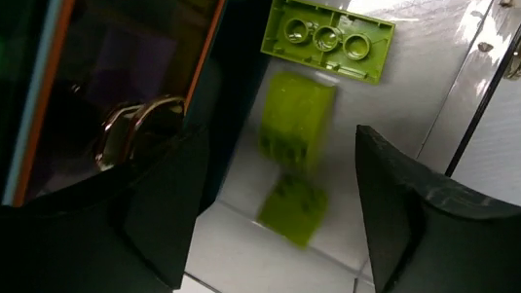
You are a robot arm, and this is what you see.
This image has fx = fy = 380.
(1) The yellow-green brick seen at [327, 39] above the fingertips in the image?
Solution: yes
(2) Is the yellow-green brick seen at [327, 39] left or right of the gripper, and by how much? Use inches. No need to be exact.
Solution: right by 1 inch
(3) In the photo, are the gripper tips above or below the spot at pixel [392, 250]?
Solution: above
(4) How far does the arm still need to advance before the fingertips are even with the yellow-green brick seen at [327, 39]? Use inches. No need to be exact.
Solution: 3 inches
